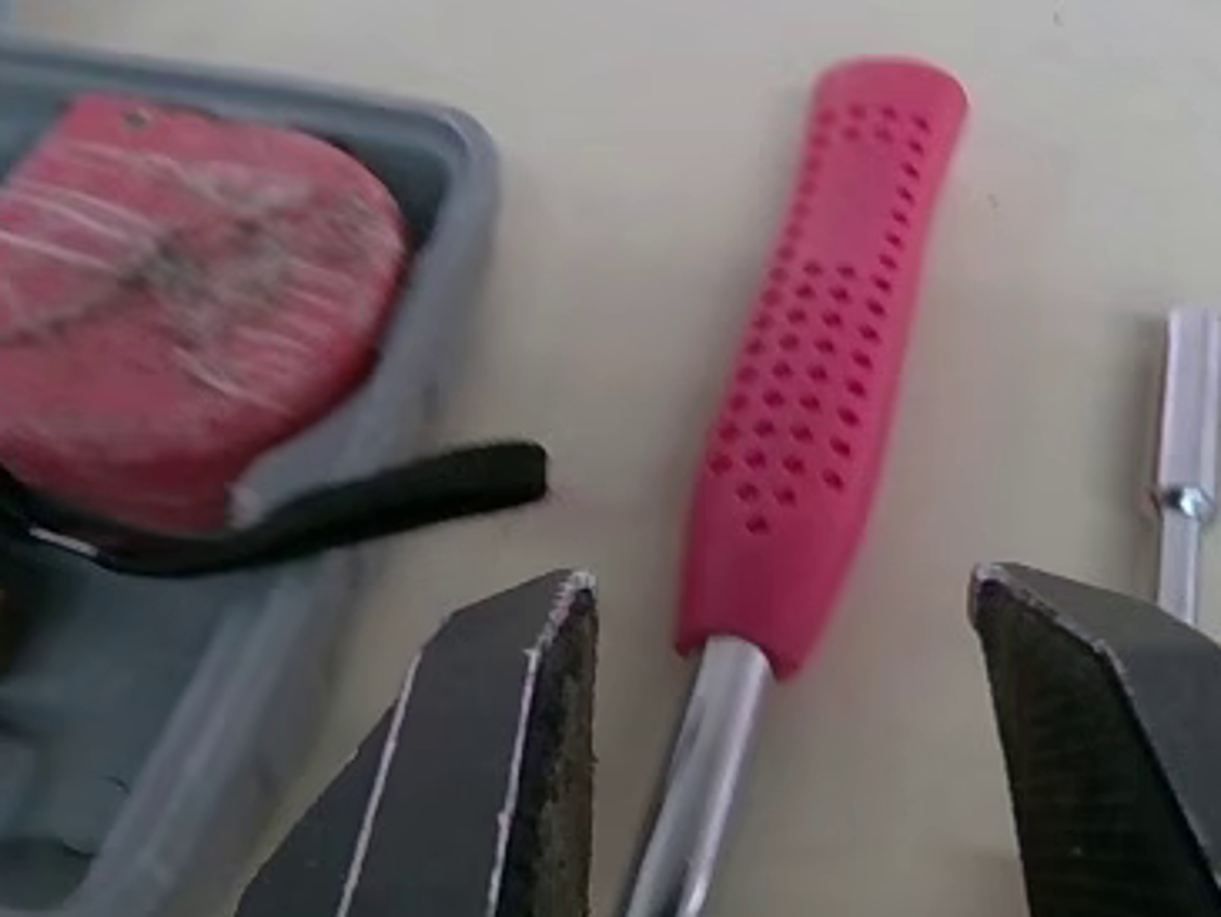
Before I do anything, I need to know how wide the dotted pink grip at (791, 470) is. Around 2 cm
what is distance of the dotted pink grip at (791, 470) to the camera Around 16 cm
